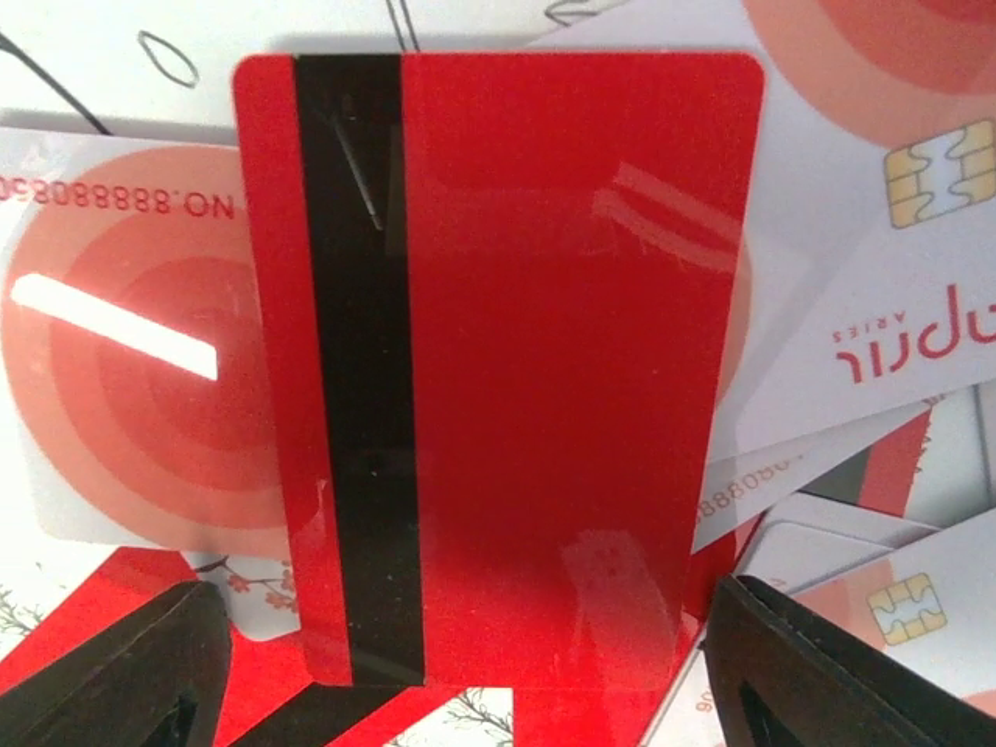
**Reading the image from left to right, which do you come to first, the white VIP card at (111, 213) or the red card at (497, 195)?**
The white VIP card

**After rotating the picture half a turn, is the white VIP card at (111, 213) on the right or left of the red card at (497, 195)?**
Right

